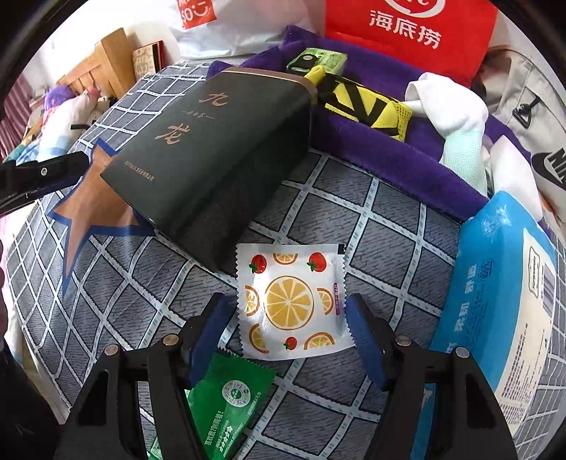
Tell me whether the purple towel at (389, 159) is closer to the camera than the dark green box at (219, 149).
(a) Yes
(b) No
b
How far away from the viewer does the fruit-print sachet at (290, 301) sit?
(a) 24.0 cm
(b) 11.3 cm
b
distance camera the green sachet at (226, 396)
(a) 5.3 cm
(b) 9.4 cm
b
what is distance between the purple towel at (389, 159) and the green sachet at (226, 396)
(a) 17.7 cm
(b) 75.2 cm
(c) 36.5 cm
a
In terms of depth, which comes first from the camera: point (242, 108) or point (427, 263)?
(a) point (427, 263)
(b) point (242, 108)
b
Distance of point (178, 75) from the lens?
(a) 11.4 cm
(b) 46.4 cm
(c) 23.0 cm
c
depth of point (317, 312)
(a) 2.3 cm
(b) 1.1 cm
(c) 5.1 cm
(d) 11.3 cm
d
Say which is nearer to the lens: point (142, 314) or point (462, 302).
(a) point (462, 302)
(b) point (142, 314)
a
